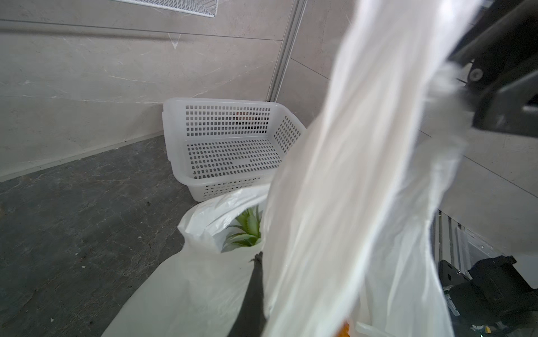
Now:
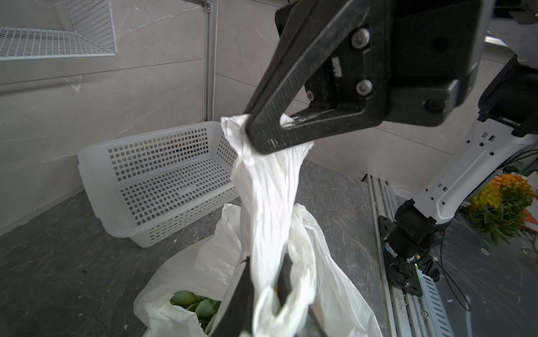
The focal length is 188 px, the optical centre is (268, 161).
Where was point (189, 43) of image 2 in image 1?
[274, 22]
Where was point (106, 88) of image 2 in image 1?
[196, 50]
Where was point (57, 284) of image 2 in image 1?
[128, 205]
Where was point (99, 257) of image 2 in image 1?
[160, 196]
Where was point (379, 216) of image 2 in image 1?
[442, 261]
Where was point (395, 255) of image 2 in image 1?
[456, 314]
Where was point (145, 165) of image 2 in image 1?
[210, 128]
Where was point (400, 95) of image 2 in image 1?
moved
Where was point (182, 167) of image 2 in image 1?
[240, 140]
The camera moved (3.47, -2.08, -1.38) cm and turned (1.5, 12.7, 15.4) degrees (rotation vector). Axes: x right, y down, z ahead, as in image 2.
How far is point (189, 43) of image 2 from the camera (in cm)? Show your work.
Match in image 1: (274, 22)
Lens distortion: small, but non-square pixels can throw off triangulation
Depth by eye ≈ 62.7 cm
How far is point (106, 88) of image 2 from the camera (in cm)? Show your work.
Match in image 1: (196, 50)
Lens distortion: small, but non-square pixels can throw off triangulation
Depth by eye ≈ 44.0 cm
